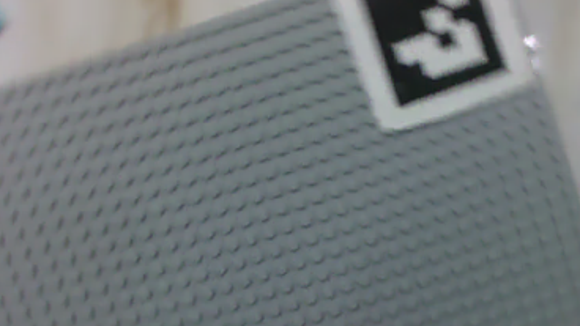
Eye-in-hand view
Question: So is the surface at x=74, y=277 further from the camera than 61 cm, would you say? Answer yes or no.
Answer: no

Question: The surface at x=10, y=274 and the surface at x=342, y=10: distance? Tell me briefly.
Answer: Roughly 17.2 cm.

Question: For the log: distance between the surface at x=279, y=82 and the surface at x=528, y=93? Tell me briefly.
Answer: Close to 10.6 cm.

